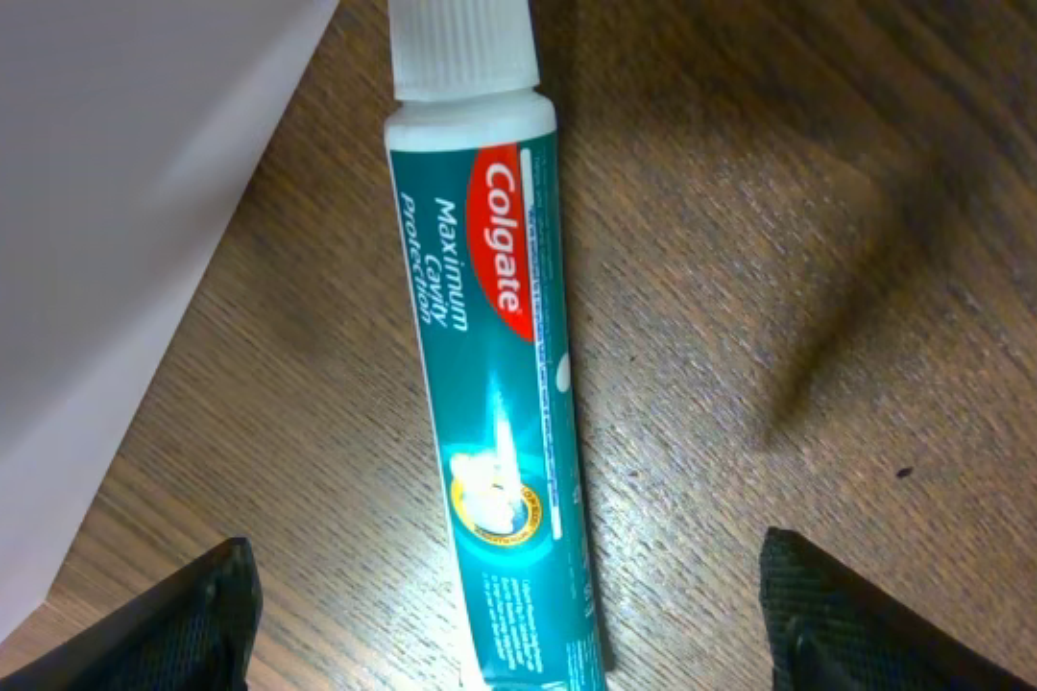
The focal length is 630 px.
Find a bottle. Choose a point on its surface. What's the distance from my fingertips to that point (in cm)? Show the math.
Where the fingertips would meet: pixel (490, 572), depth ≈ 9.5 cm
Bottle: pixel (473, 123), depth ≈ 7.4 cm
Forward = object depth - fingertip depth = 7.4 - 9.5 = -2.1 cm
Right of the fingertips ≈ -0.2 cm
Down from the fingertips ≈ -6.1 cm
Total distance = sqrt(forward^2 + right^2 + down^2) = sqrt((-2.1)^2 + (-0.2)^2 + (-6.1)^2) = 6.5 cm
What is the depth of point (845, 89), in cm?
8.5
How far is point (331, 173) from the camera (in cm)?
10.1
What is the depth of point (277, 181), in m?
0.102
